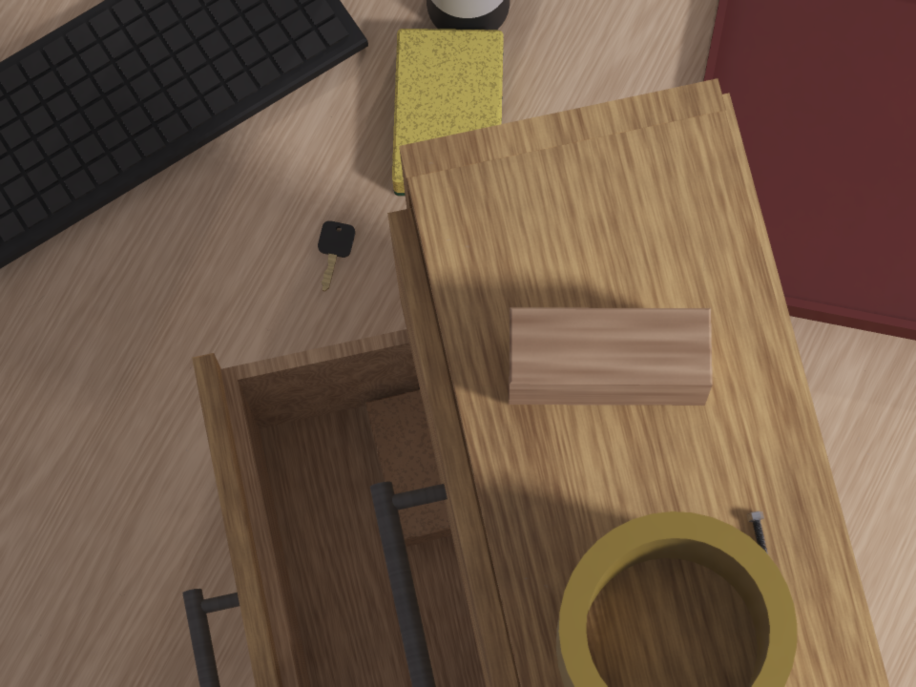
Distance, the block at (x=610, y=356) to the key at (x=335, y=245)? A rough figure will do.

about 61 centimetres

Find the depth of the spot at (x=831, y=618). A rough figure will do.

about 97 centimetres

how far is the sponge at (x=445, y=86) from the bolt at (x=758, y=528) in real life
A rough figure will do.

about 65 centimetres

